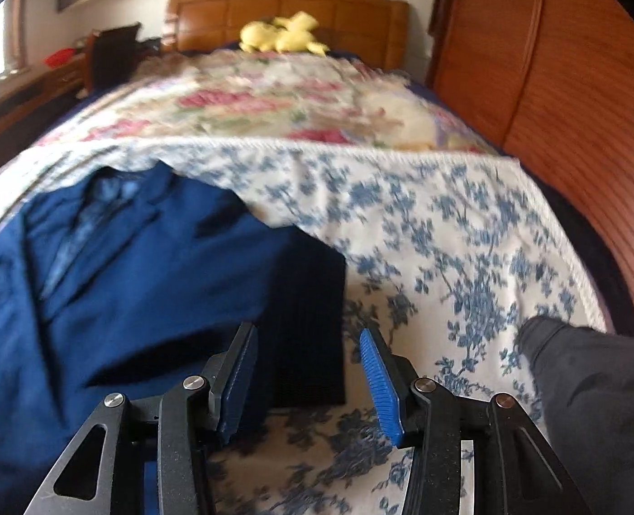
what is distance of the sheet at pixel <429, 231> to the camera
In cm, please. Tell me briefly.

About 32.5 cm.

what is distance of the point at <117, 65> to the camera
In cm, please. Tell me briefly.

About 84.5 cm.

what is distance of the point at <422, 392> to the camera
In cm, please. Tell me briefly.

About 7.1 cm.

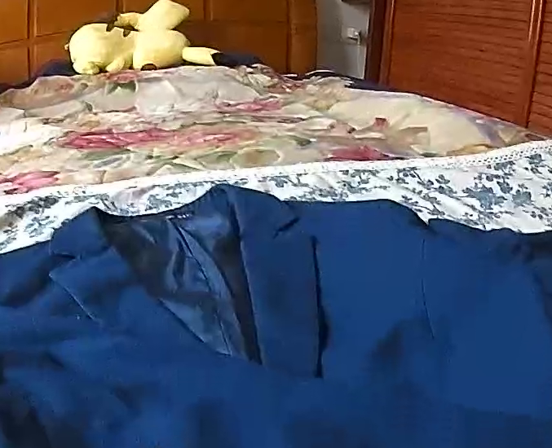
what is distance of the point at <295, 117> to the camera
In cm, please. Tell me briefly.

About 104.2 cm.

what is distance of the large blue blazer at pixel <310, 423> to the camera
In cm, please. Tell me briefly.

About 20.6 cm.

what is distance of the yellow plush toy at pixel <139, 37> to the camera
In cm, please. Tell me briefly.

About 151.9 cm.

